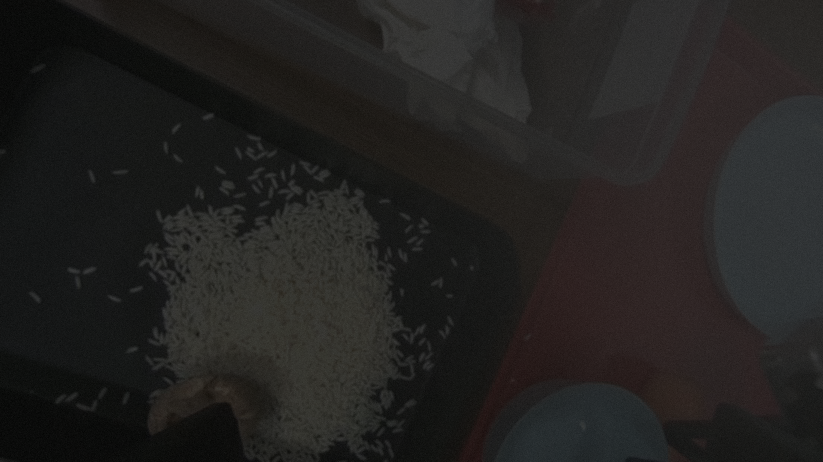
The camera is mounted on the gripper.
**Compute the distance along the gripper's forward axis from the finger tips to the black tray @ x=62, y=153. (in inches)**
about 6.4 inches

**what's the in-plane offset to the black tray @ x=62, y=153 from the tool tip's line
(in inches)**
8.0 inches left / 0.6 inches up

